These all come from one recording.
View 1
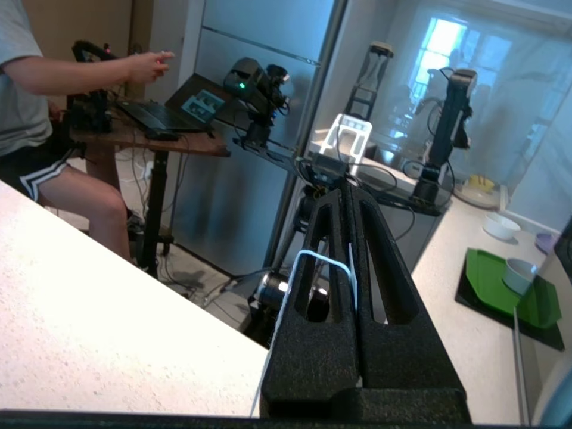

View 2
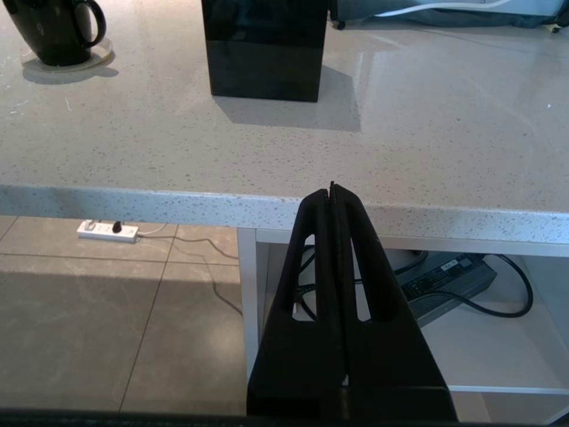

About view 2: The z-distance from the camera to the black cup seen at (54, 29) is forty-seven centimetres.
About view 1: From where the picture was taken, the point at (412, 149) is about one hundred eighty-eight centimetres away.
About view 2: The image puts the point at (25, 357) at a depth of one hundred thirteen centimetres.
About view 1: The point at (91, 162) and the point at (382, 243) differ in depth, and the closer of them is the point at (382, 243).
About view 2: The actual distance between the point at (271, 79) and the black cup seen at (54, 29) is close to twenty-eight centimetres.
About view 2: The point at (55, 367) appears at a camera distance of one hundred eleven centimetres.
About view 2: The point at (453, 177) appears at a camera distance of thirty-six centimetres.
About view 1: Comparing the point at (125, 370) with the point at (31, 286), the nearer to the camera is the point at (125, 370).
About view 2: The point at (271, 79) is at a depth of forty-four centimetres.
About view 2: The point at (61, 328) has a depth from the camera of one hundred nineteen centimetres.
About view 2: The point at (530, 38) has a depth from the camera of sixty-five centimetres.
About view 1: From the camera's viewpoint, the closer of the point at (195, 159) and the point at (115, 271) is the point at (115, 271).
